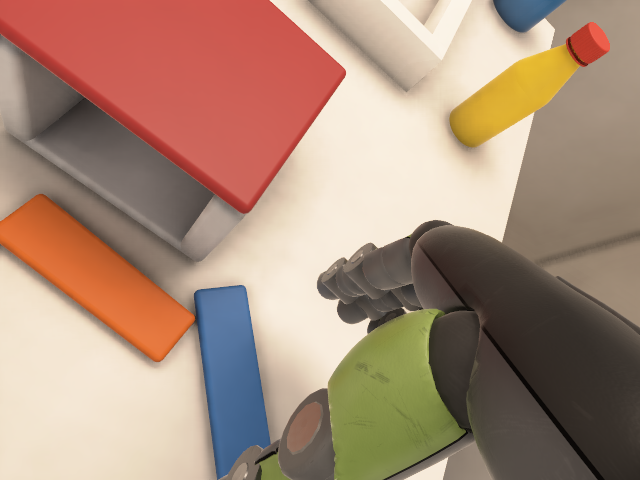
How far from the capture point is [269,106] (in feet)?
0.64

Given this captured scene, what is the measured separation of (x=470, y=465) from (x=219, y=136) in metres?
0.36

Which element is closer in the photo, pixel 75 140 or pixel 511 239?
pixel 75 140

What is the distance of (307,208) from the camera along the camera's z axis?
292mm

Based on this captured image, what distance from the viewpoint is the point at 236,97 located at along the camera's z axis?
0.19 metres

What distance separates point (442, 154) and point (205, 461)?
1.010 feet

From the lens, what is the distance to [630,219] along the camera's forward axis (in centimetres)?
136.1

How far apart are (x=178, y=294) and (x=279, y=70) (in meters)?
0.13

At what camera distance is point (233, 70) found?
19.1 cm

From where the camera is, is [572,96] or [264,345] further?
[572,96]

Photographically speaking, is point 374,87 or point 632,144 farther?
point 632,144

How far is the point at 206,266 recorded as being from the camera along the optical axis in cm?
24.4

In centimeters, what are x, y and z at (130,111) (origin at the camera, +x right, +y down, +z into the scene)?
(-7.2, -4.9, 16.1)

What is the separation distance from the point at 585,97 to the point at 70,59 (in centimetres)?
131.0

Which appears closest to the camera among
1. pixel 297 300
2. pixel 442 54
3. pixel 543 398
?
pixel 543 398

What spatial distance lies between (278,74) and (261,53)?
0.01 m

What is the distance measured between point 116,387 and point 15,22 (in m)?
0.16

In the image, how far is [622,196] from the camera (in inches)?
51.60

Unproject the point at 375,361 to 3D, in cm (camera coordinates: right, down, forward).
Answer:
(1.2, 2.6, 9.0)

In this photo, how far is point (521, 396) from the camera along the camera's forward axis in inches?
2.59

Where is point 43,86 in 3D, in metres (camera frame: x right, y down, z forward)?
(-0.124, -0.069, 0.188)

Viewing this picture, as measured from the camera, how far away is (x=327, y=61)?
223 mm

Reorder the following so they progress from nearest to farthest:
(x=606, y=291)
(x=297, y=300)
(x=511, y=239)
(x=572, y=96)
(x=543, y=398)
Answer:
(x=543, y=398) → (x=297, y=300) → (x=572, y=96) → (x=606, y=291) → (x=511, y=239)
